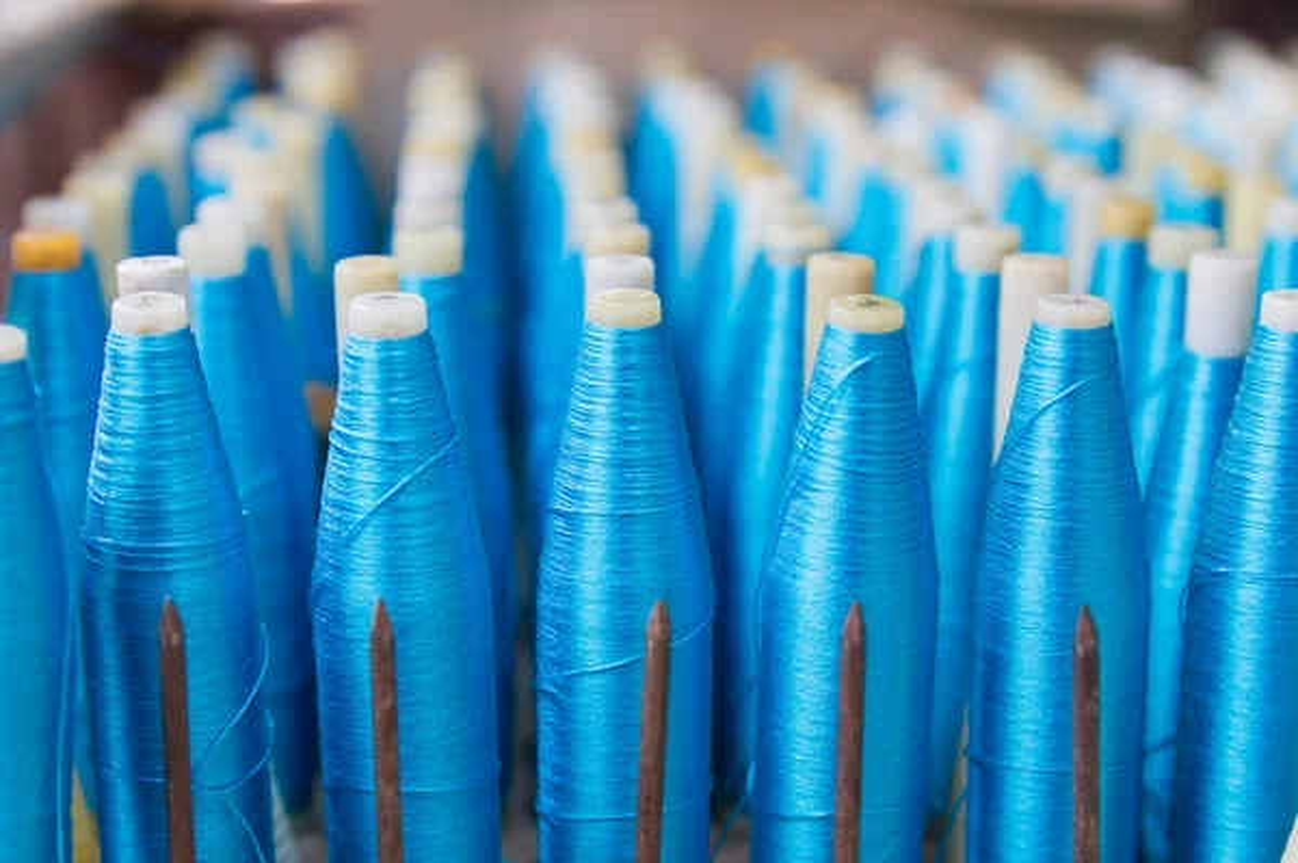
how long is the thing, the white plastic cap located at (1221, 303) Around 4.6 cm
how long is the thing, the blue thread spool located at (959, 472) Around 26.9 cm
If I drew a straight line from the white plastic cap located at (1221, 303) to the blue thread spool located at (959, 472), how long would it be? Around 14.4 cm
